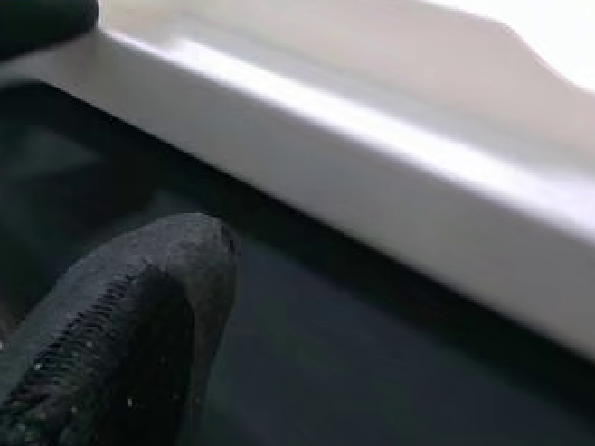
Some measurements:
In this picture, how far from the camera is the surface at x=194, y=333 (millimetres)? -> Depth: 88 millimetres.
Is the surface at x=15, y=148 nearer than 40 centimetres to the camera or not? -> Yes.
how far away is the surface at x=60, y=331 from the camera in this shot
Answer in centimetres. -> Close to 7.3 centimetres.
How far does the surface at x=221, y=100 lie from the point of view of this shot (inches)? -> The depth is 6.7 inches.
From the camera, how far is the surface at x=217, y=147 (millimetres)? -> It's roughly 185 millimetres from the lens.
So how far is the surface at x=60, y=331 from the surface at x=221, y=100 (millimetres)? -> ~104 millimetres
